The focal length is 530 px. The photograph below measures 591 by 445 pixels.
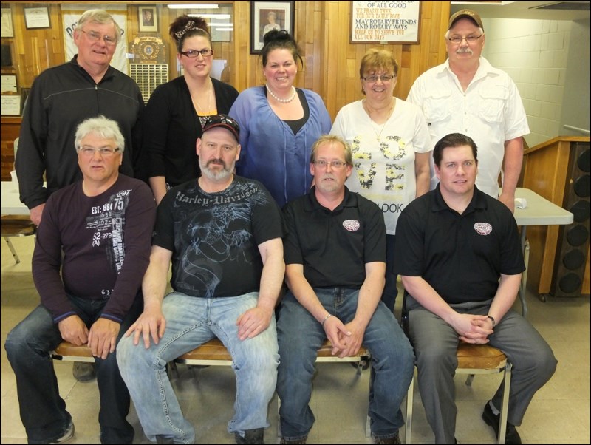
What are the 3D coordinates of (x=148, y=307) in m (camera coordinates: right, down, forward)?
(-0.56, 0.33, 2.02)

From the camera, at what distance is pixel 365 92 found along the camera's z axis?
2.46 m

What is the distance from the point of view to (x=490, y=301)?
2180 mm

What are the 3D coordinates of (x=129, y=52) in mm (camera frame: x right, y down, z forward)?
(-1364, -1394, 4344)

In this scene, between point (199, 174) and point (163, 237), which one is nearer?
point (163, 237)

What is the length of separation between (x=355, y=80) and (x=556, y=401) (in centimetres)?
269

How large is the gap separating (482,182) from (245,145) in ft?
3.79

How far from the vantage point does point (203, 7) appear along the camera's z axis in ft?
13.9

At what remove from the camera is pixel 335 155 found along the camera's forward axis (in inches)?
86.3

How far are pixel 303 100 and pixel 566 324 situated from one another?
81.8 inches

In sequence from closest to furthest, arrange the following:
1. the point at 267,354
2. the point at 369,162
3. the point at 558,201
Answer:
the point at 267,354 < the point at 369,162 < the point at 558,201

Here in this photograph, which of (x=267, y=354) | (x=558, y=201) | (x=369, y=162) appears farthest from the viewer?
(x=558, y=201)

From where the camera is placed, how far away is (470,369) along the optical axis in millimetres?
1996

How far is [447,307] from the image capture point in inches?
82.1

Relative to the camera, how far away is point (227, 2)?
4.20 m

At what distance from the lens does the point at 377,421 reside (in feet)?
6.79

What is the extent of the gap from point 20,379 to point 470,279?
5.88ft

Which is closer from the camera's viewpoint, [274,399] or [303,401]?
[303,401]

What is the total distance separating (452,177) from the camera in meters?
2.13

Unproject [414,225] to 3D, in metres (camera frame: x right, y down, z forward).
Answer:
(0.48, 0.01, 2.16)

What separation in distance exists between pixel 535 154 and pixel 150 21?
313cm

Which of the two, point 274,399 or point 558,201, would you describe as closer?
point 274,399

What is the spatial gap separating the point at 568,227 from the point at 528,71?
2304 mm
